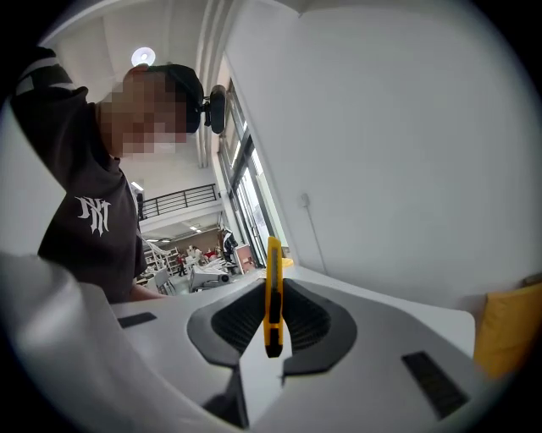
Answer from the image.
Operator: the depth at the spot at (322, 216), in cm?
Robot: approximately 75.3cm
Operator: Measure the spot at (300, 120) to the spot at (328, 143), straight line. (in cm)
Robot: approximately 26.7cm
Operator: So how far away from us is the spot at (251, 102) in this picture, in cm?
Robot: approximately 108.6cm
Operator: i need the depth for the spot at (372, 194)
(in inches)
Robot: approximately 18.2in
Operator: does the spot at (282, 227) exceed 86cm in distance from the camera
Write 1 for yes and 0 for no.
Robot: 1
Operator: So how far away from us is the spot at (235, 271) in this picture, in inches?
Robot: approximately 151.0in
